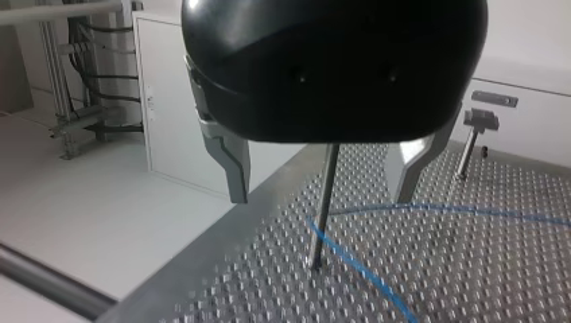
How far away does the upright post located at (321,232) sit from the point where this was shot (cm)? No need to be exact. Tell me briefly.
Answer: The camera is separated from the upright post located at (321,232) by 41cm.
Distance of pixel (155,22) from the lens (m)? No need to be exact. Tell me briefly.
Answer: Pixel (155,22) appears at a camera distance of 1.53m.
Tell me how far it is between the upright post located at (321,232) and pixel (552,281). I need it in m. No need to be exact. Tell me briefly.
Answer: The upright post located at (321,232) and pixel (552,281) sit about 0.26m from each other.
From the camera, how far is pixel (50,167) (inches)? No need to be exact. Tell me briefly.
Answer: Seen from the camera, pixel (50,167) lies at a depth of 73in.
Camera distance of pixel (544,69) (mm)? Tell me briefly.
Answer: The range from the camera to pixel (544,69) is 1254mm.
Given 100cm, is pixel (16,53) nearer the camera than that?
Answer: no
